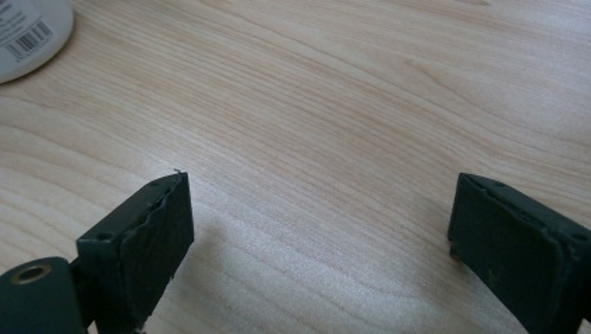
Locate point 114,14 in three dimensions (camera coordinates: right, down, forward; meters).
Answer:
(-0.096, -0.082, 0.161)

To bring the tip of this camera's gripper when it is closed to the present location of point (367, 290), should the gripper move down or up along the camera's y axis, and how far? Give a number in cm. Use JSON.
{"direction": "down", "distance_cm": 3.0}

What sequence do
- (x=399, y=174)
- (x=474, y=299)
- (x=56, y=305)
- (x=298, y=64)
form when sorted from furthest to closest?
(x=298, y=64) > (x=399, y=174) > (x=474, y=299) > (x=56, y=305)

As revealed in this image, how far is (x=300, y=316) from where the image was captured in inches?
3.63

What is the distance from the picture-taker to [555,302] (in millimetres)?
58

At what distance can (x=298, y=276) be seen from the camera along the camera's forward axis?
9.8cm

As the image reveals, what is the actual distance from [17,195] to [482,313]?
0.167 metres

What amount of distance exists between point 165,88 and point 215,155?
0.146ft

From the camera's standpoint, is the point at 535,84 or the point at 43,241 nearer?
the point at 43,241

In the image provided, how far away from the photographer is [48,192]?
0.373 ft

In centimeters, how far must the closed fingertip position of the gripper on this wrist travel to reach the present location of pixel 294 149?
1.9

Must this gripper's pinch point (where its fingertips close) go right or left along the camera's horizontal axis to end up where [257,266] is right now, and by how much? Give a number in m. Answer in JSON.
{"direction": "left", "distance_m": 0.021}

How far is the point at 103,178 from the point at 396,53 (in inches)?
5.39

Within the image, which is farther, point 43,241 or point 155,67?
point 155,67

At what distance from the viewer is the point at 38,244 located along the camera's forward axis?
10.5 centimetres

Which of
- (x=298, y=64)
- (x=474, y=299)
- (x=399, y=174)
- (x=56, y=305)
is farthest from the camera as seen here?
(x=298, y=64)

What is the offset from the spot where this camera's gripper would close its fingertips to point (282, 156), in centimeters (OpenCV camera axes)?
(-1.4, -1.3, 0.6)

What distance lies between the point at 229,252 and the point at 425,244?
6.6 cm

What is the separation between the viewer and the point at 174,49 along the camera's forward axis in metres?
0.147

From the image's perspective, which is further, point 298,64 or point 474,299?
point 298,64

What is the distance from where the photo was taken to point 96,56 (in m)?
0.146

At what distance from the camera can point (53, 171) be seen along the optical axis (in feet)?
0.386

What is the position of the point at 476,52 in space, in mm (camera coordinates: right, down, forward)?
(85, -54, 141)

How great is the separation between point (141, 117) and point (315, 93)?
0.247 feet

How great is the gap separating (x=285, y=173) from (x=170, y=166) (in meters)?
0.045

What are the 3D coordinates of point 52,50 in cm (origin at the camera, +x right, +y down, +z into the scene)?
(-11.6, -5.6, 14.3)

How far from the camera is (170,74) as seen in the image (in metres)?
0.139
